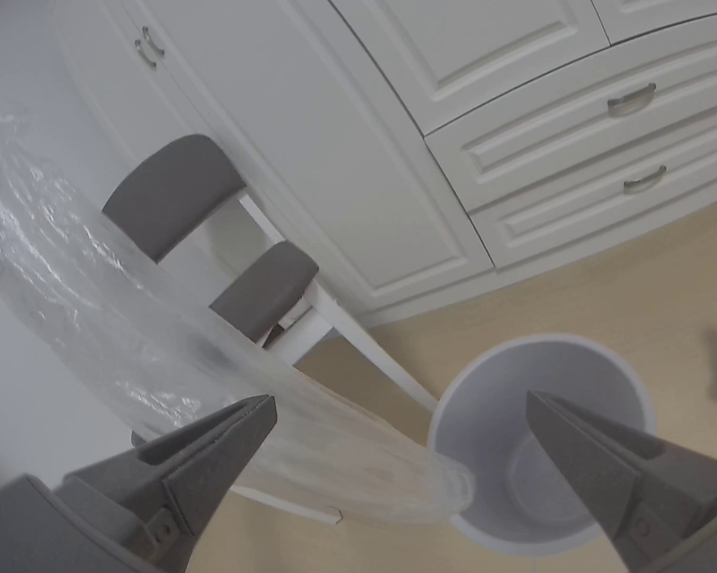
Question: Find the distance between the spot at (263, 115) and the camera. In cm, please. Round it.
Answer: 51 centimeters

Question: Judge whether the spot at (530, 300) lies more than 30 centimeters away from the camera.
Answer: Yes

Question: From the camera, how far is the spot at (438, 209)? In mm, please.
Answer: 557 millimeters

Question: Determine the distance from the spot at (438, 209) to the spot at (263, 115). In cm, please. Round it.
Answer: 44 centimeters

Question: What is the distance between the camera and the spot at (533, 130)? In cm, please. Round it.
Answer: 37 centimeters

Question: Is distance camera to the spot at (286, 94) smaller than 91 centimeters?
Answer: Yes

